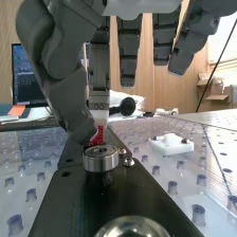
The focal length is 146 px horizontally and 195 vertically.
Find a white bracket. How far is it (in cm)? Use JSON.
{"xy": [172, 144], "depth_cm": 15.9}
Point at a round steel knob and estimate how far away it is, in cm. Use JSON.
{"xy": [100, 158], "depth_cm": 8.7}
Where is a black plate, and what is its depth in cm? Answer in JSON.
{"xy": [106, 203], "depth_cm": 7.6}
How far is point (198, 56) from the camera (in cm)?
308.5
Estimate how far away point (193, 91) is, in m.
3.10
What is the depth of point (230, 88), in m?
2.57
